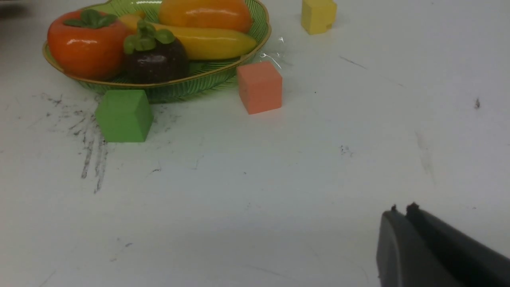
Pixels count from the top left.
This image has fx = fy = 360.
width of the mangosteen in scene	5.6 centimeters
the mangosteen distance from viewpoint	34.4 centimeters
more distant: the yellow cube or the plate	The yellow cube
